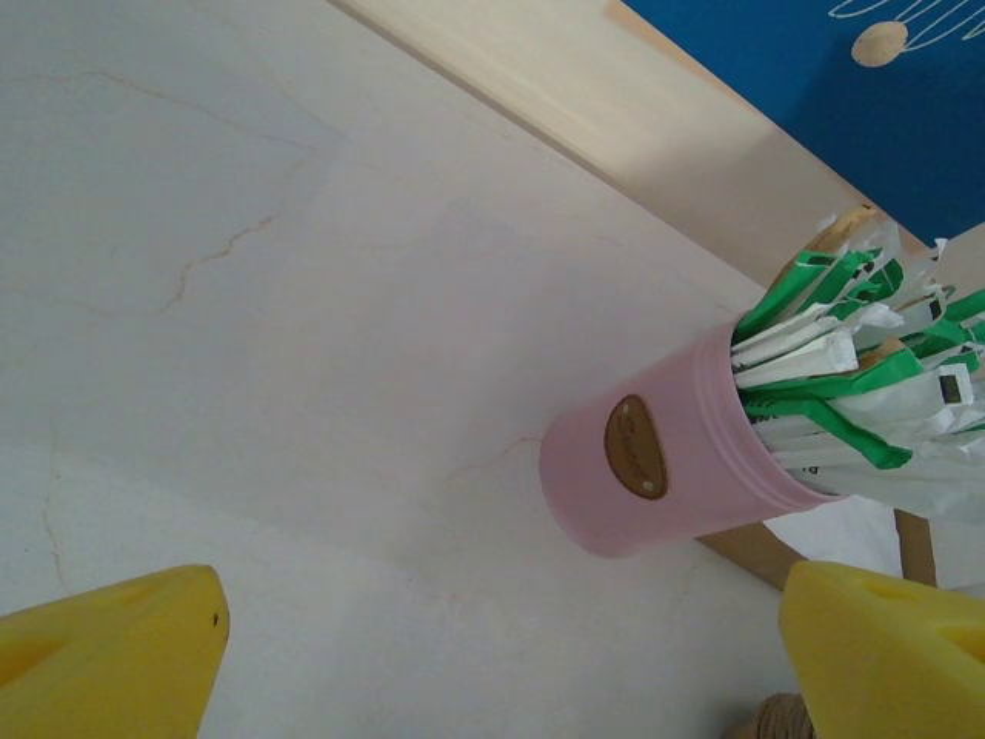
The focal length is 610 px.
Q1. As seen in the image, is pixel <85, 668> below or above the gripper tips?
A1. In the image, pixel <85, 668> is below the gripper tips.

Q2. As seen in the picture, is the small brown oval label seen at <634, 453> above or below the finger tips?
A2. In the picture, the small brown oval label seen at <634, 453> is above the finger tips.

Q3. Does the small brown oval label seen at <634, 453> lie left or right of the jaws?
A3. Looks like right.

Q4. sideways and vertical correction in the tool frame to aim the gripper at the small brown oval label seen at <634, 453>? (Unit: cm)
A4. It's 7.3 cm right and 11.0 cm down in the gripper's frame.

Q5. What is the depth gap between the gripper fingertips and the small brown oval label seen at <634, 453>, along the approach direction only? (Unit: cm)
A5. It's 20.5 cm.

